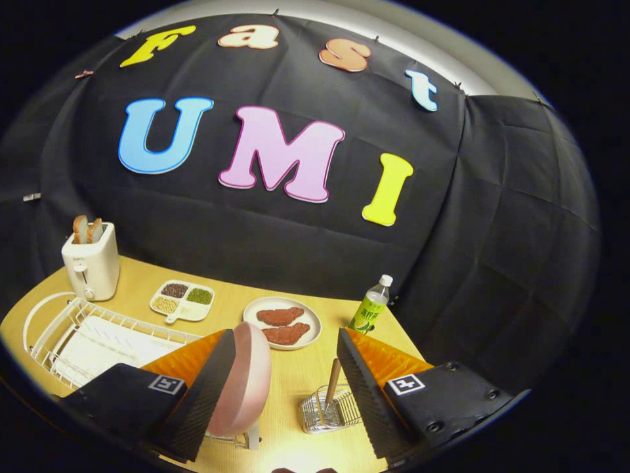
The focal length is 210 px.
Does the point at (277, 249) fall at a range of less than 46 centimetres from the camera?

No.

